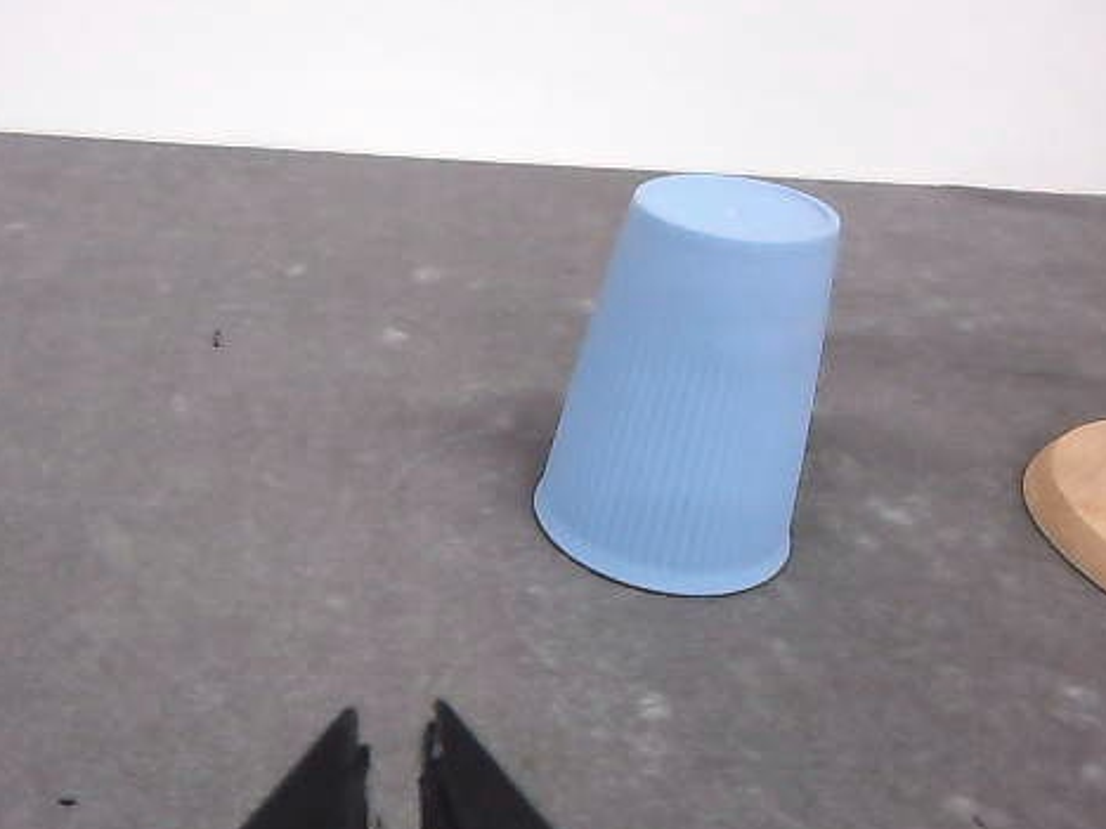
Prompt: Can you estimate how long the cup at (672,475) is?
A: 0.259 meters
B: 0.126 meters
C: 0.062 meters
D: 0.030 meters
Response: B

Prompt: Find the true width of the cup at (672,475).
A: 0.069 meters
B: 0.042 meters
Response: A

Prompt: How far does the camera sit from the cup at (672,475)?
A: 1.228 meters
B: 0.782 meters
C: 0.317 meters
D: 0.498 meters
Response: C

